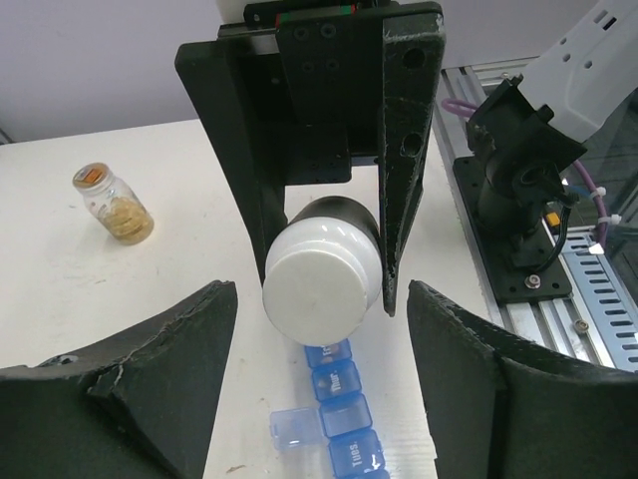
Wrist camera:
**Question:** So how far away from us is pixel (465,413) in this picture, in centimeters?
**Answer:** 8.8 centimeters

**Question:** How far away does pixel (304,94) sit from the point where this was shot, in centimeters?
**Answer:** 16.8 centimeters

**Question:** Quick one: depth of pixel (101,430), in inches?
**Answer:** 2.4 inches

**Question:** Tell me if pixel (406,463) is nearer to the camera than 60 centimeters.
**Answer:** yes

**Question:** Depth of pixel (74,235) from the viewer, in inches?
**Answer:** 19.5 inches

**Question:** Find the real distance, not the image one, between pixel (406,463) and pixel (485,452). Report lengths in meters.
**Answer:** 0.263 meters

